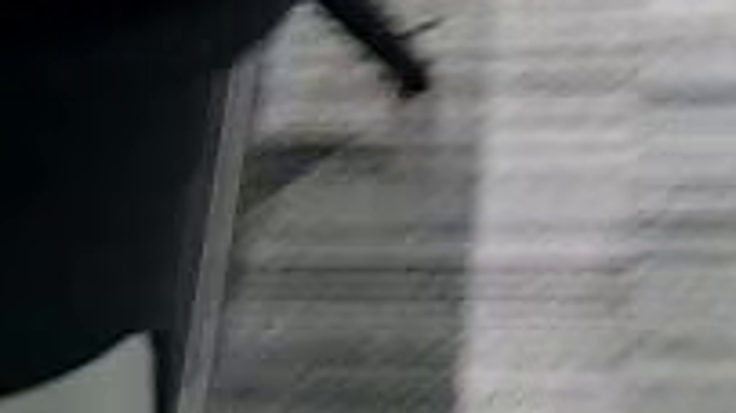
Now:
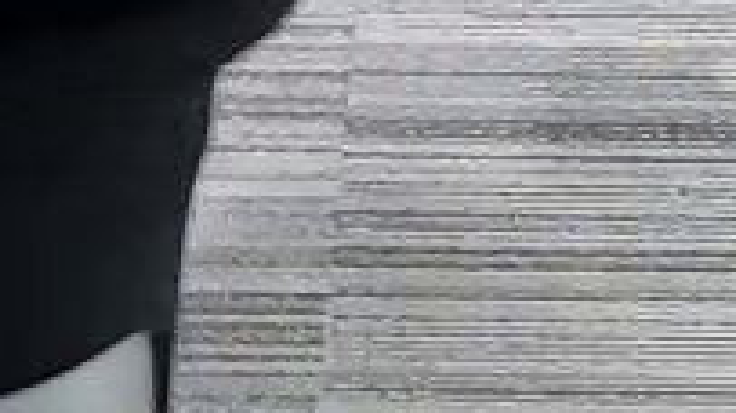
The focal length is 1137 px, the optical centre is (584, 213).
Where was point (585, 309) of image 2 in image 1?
out of view
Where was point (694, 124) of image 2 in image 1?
out of view
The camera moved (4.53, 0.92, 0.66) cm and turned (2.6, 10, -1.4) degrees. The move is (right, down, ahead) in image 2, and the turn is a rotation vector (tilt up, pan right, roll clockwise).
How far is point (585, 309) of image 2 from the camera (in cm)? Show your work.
In image 1: out of view, so can't triangulate
Depth ≈ 56.1 cm
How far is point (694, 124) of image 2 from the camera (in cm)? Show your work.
In image 1: out of view, so can't triangulate
Depth ≈ 58.4 cm
